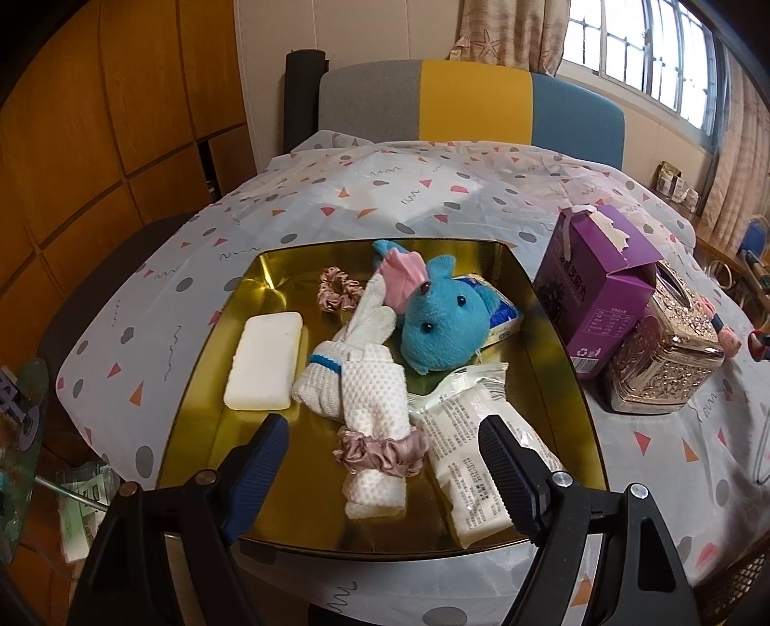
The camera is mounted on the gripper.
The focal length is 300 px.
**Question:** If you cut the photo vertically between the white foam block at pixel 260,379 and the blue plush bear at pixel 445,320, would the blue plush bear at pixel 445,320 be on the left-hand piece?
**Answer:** no

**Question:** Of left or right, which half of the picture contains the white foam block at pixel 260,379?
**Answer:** left

